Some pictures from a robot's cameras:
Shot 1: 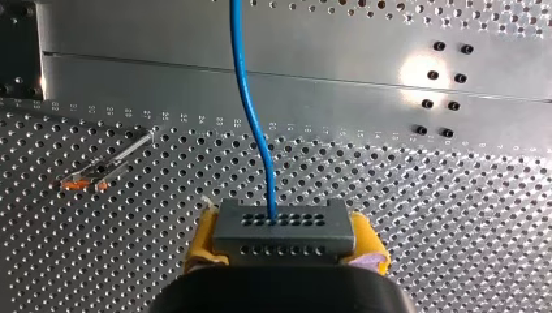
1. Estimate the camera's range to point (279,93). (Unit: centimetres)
42.9
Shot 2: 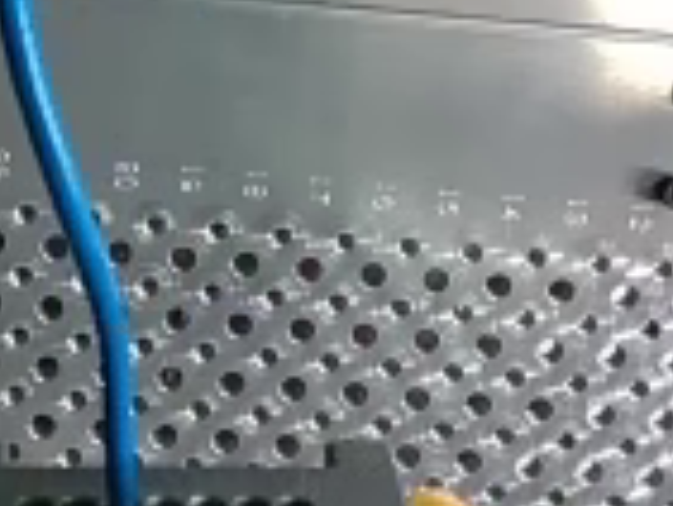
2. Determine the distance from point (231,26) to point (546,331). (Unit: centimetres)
14.0
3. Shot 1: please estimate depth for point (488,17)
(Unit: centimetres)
40.7
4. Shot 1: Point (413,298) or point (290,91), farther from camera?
point (413,298)
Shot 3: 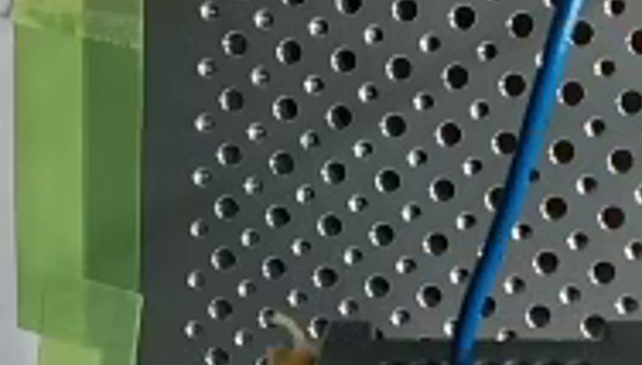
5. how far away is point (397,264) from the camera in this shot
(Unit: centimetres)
37.1
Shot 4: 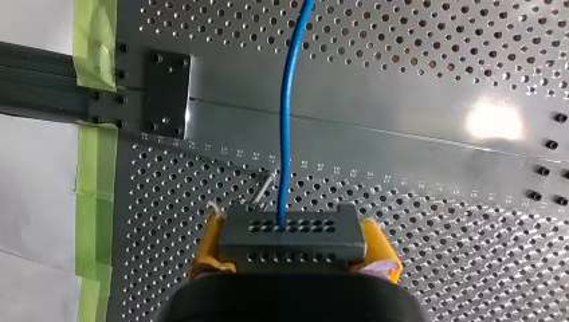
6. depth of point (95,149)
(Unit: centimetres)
51.0
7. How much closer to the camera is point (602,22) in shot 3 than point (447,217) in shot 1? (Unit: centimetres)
14.6
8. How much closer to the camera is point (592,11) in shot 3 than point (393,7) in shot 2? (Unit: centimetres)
10.4
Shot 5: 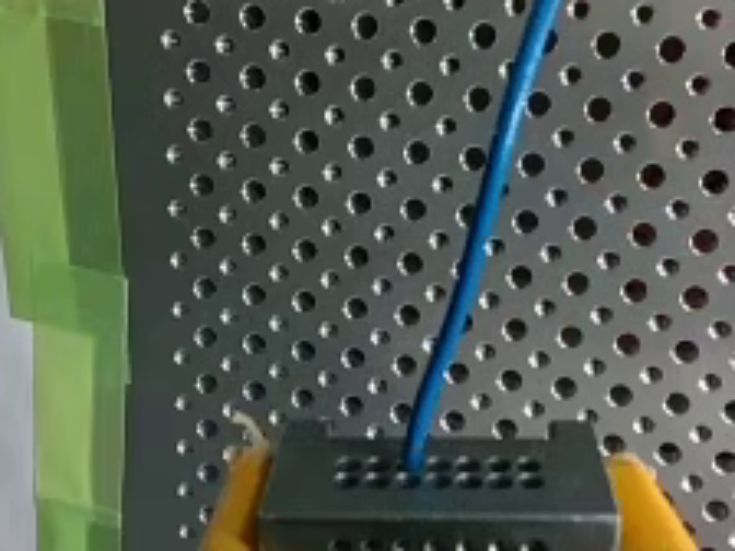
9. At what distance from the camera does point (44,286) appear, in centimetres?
40.2
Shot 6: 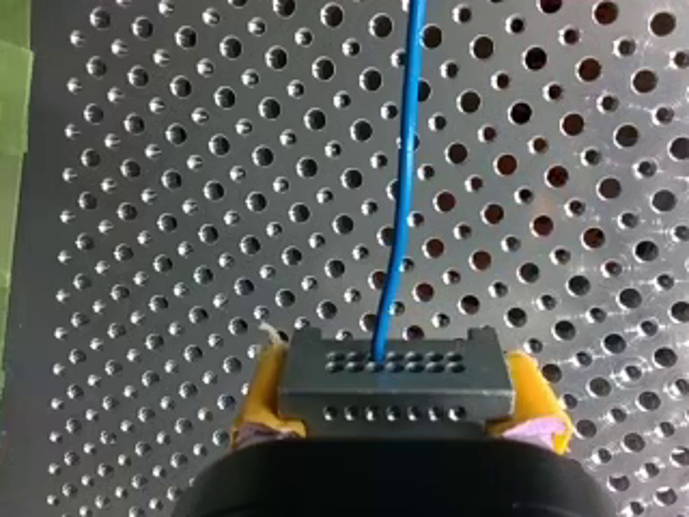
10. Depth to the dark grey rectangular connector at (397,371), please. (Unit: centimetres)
11.7
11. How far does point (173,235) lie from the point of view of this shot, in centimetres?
30.2
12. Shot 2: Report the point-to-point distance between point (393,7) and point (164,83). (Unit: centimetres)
7.1
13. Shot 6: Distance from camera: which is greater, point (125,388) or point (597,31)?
point (125,388)
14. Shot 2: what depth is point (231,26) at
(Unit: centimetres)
43.0
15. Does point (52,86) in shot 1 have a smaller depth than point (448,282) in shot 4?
Yes
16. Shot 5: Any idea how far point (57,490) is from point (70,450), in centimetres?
2.2
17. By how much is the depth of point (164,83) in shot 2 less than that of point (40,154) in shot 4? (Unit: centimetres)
8.8
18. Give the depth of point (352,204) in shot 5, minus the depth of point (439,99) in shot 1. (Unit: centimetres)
-7.5
